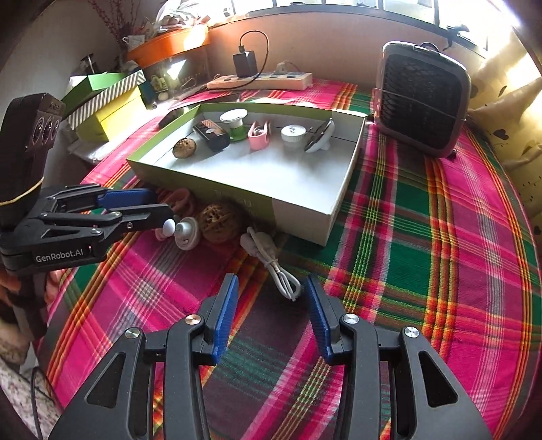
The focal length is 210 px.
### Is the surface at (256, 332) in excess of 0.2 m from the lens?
no

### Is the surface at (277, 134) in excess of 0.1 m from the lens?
yes

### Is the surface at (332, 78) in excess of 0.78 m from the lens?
no

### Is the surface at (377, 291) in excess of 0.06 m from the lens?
yes

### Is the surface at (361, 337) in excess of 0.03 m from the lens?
yes

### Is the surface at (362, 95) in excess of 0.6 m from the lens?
no

